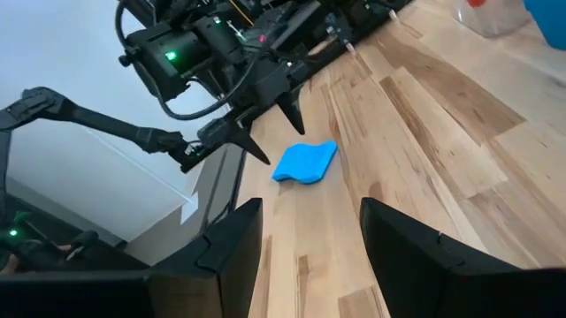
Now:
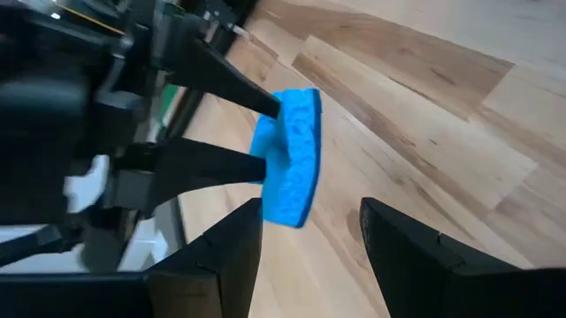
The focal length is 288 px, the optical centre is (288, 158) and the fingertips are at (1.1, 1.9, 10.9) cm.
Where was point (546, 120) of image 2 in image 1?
[527, 156]
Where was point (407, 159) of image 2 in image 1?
[429, 159]
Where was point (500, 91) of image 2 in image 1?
[510, 133]
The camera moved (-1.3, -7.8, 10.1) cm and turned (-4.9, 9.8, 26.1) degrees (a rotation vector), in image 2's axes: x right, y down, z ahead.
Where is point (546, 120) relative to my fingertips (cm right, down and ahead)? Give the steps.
Same point in image 1: (527, 156)
Lens distortion: small
Corrected for the turn = (527, 156) rotated by (4.9, -9.8, -26.1) degrees = (431, 48)
Shift in x = 431 − 546 = -115 px
Pixels from centre = 431 − 288 = 143 px
Depth = (focal length × move right − pixels from centre × move ahead) / shift = (288 × (-1.3) − 143 × 10.1) / (-115) = (-374.4 − 1444.3) / (-115) = -1818.7 / (-115) = 15.8 cm
Right of the camera ≈ 14.4 cm
Down from the camera ≈ -2.1 cm
Offset = (right, down, depth) − fingertips = (14.4, -2.1, 15.8) − (1.1, 1.9, 10.9) = (13.3, -4.0, 4.9) cm
Between the fingers? no
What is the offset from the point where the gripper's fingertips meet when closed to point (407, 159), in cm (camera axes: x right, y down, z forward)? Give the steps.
Same point in image 1: (429, 159)
Lens distortion: small
Corrected for the turn = (429, 159) rotated by (4.9, -9.8, -26.1) degrees = (357, 87)
Shift in y = 87 − 159 = -72 px
Pixels from centre = 87 − 158 = -71 px
Depth = (focal length × move down − pixels from centre × move ahead) / shift = (288 × (-7.8) − (-71) × 10.1) / (-72) = (-2246.4 − (-717.1)) / (-72) = -1529.3 / (-72) = 21.2 cm
Right of the camera = (x − centre x) × depth / focal length = (407 − 288) × 21.2 / 288 = 8.8 cm
Down from the camera = (y − centre y) × depth / focal length = (159 − 158) × 21.2 / 288 = 0.1 cm
Offset = (right, down, depth) − fingertips = (8.8, 0.1, 21.2) − (1.1, 1.9, 10.9) = (7.7, -1.8, 10.3) cm
Between the fingers? no
